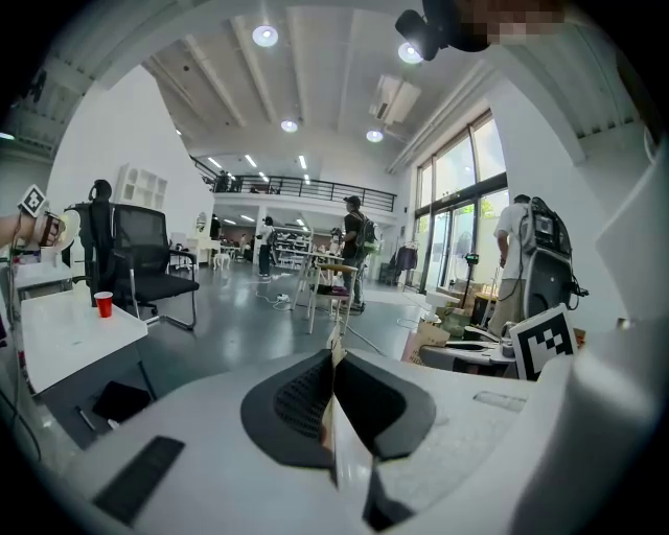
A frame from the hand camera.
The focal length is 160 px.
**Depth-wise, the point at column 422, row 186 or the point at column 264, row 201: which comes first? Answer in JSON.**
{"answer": "point at column 422, row 186"}

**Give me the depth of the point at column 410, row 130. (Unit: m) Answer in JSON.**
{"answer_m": 3.92}

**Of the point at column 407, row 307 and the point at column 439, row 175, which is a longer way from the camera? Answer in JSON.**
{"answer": "point at column 439, row 175"}

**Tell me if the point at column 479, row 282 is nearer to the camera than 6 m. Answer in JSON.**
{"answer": true}

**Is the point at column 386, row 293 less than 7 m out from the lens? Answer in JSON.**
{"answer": true}

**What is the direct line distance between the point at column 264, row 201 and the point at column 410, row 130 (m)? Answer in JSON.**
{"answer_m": 5.61}

